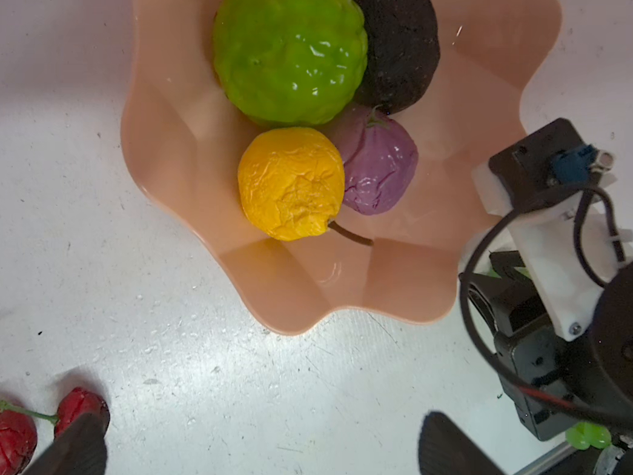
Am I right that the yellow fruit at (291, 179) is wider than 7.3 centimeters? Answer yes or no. No
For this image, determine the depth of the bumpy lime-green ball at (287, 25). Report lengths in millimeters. I'd estimate 176 millimeters.
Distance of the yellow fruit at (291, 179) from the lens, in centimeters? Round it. It's 18 centimeters away.
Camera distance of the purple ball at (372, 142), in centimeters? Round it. I'd say 21 centimeters.
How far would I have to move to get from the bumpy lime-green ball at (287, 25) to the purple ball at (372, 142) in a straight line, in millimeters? It's about 72 millimeters.
